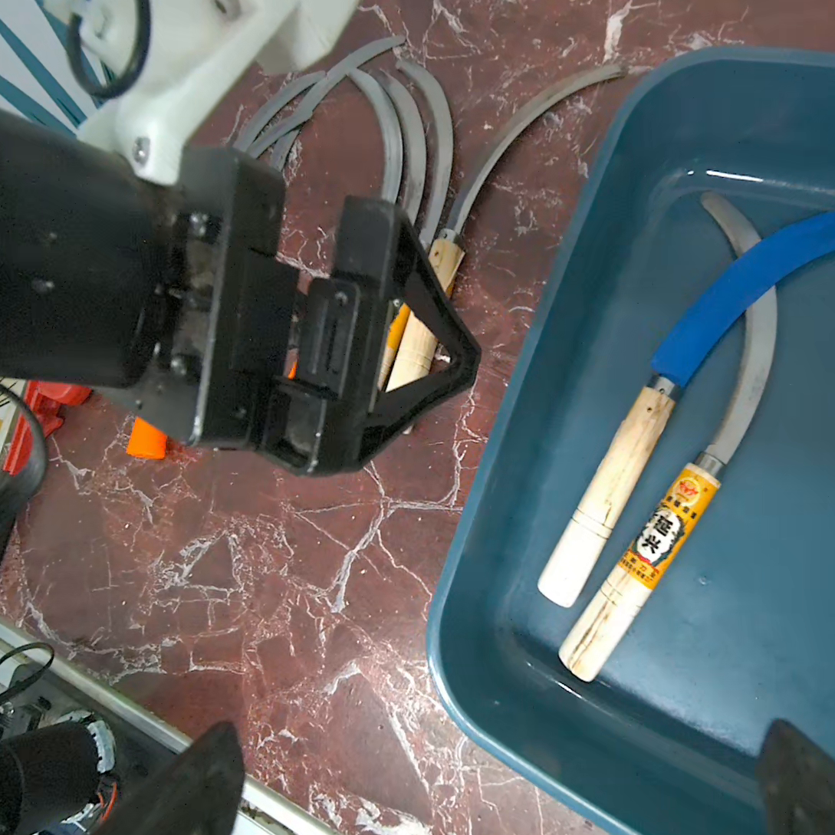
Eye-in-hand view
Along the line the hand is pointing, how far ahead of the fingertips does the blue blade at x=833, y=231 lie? The axial distance from the jaws to the blue blade at x=833, y=231 is 10.0 inches.
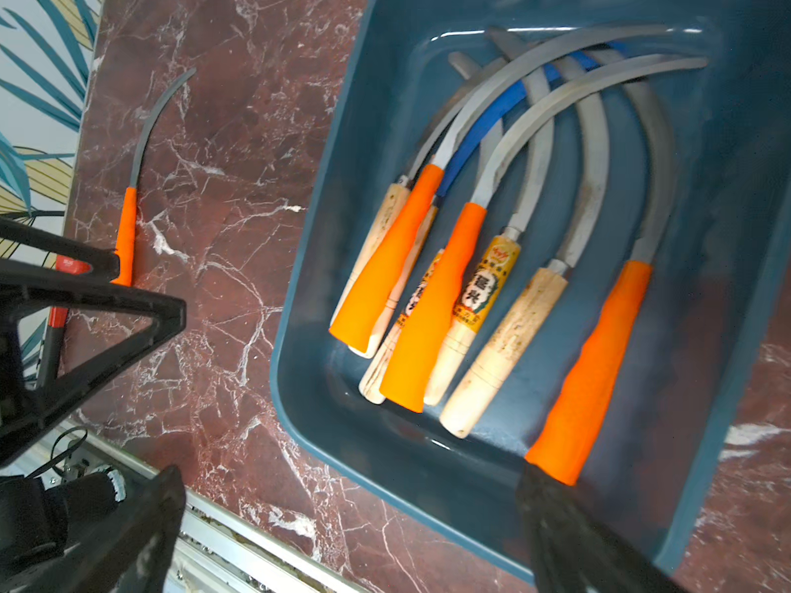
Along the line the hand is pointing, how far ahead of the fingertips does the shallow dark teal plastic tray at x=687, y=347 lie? The axial distance from the jaws to the shallow dark teal plastic tray at x=687, y=347 is 3.7 inches.
